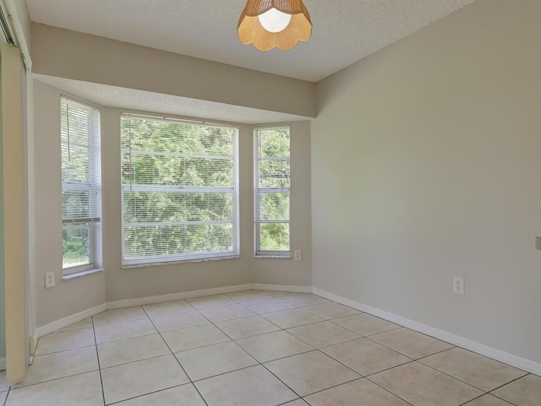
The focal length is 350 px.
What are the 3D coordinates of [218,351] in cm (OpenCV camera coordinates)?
(-38, 108, 251)

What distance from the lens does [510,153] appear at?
7.53 ft

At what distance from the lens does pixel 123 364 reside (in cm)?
231

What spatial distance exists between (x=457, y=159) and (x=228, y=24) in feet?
6.76

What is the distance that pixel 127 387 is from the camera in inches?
79.7

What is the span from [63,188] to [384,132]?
2.98 m

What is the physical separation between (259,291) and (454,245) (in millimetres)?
2355

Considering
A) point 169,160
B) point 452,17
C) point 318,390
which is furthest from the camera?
point 169,160

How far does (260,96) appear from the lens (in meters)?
3.73

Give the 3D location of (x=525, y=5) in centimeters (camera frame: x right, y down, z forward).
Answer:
(160, -124, 219)

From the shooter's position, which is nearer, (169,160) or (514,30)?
(514,30)

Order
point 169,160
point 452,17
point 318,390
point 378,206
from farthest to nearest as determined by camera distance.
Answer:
point 169,160 → point 378,206 → point 452,17 → point 318,390

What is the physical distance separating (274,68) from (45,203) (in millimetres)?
2531

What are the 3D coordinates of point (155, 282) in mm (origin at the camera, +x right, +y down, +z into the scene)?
(-1270, 878, 3802)

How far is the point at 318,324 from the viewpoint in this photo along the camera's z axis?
308 centimetres

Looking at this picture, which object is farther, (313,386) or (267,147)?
(267,147)

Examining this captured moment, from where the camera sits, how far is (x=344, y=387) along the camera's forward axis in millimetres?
2018

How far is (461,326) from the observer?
2.58 metres

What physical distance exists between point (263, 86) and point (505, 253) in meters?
2.70

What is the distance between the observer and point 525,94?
2213 mm

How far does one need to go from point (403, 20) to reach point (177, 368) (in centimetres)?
303

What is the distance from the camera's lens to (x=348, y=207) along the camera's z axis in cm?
363

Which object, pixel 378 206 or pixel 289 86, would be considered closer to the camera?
pixel 378 206
